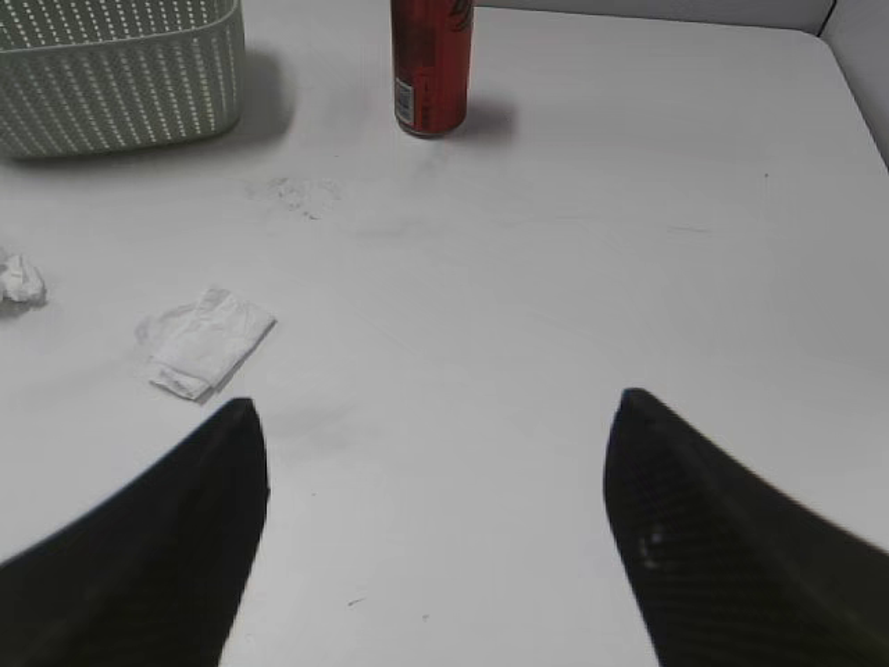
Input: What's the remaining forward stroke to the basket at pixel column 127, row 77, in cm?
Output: 35.8 cm
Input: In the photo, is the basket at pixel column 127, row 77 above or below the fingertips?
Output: above
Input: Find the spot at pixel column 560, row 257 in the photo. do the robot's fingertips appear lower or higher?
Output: lower
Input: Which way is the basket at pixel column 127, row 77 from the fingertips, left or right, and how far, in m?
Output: left 0.189 m
